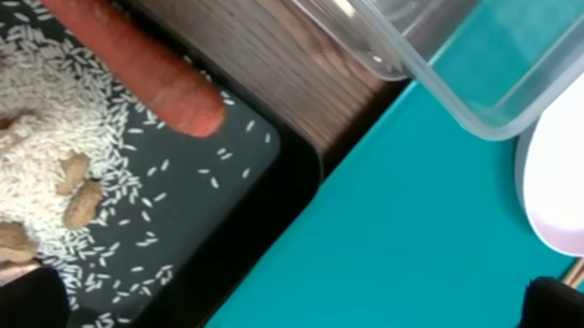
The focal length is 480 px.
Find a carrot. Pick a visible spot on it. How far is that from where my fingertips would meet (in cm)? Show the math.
Where the fingertips would meet: at (291, 293), depth ≈ 9.5 cm
Carrot: at (165, 81), depth ≈ 21.4 cm
Forward = object depth - fingertip depth = 21.4 - 9.5 = 11.9 cm
Right of the fingertips ≈ -5.7 cm
Down from the fingertips ≈ -5.3 cm
Total distance = √(forward² + right² + down²) = √(11.9² + (-5.7)² + (-5.3)²) = 14.2 cm
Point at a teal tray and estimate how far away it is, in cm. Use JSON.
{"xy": [374, 305], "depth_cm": 33.7}
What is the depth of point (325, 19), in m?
0.25
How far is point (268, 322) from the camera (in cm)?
31.5
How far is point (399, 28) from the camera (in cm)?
26.2
